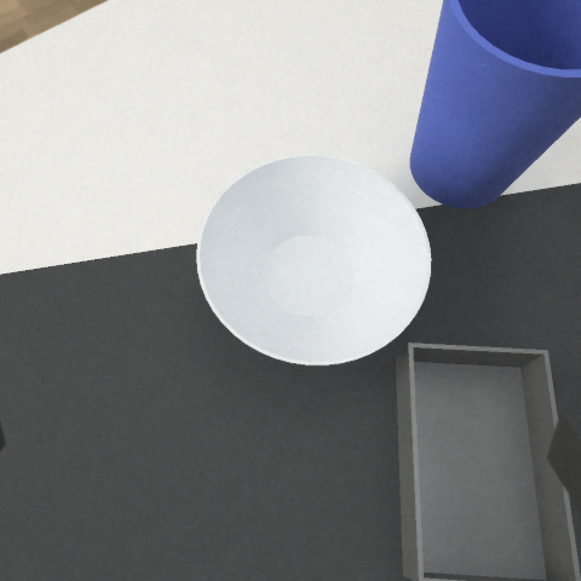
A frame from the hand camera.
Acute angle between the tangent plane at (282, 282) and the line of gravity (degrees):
90
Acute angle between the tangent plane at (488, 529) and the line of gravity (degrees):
90
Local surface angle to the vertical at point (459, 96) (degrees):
6
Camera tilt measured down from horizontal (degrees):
68
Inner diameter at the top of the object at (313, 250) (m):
0.09
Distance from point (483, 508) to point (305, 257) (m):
0.12
